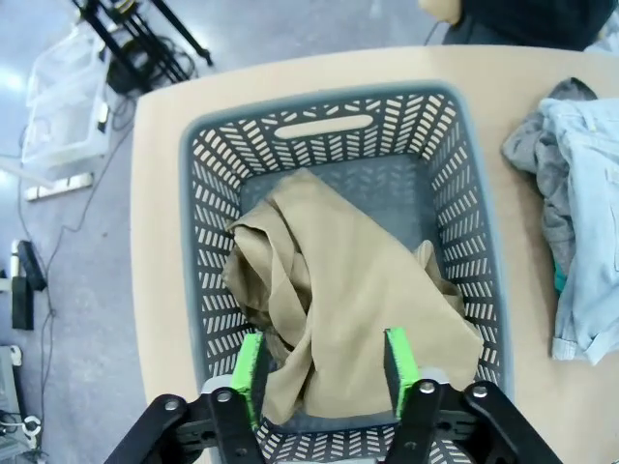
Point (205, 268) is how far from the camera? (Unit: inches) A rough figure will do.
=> 10 inches.
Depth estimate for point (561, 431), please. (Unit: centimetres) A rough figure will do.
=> 29 centimetres.
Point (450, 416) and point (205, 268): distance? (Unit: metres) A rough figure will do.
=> 0.21 metres.
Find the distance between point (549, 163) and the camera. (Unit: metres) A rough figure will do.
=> 0.28 metres.
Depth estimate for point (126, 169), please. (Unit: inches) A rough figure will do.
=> 55 inches.
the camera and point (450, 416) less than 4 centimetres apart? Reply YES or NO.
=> NO.
